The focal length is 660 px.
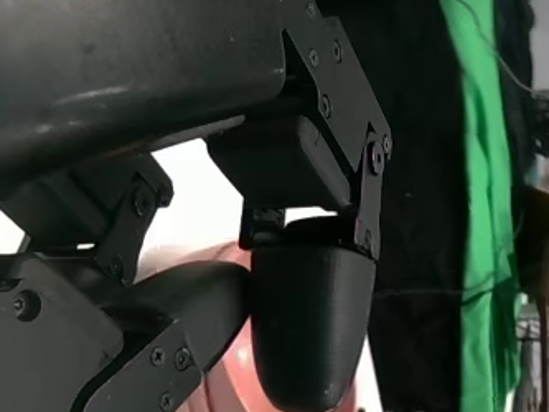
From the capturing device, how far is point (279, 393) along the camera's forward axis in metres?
0.136

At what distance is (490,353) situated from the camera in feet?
3.468

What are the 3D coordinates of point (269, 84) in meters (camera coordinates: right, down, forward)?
(-0.001, -0.016, 0.092)

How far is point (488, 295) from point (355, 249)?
3.157ft

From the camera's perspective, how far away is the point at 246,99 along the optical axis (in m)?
0.089

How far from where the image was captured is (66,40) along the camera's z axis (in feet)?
0.220

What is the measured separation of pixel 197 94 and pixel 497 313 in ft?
3.586

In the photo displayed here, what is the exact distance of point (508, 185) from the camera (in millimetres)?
1119

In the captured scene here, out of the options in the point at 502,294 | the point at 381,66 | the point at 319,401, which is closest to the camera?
the point at 319,401

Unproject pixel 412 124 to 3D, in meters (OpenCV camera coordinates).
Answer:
(0.206, -0.120, 0.980)

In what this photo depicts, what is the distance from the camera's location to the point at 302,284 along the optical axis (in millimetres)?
134

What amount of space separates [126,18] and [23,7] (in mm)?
12

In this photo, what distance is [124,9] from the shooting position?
7.3cm

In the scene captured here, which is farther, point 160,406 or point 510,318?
point 510,318

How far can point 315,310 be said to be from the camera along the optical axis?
0.435 feet

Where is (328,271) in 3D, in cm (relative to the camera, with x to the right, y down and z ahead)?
(1.1, 1.3, 13.2)

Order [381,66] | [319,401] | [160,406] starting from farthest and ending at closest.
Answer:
[381,66], [319,401], [160,406]

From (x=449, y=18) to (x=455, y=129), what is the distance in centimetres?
15.5

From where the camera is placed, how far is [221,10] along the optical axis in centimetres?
8.5

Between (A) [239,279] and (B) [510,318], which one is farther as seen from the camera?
(B) [510,318]

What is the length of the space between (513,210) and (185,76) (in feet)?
3.978
